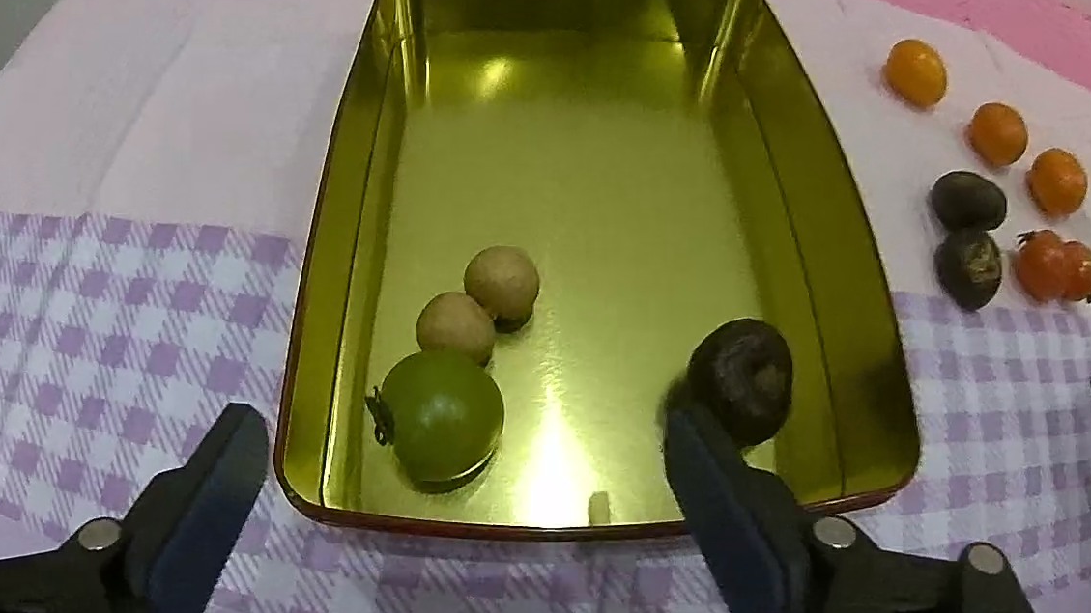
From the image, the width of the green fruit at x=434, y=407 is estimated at 0.04 meters.
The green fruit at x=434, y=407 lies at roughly 0.16 meters from the camera.
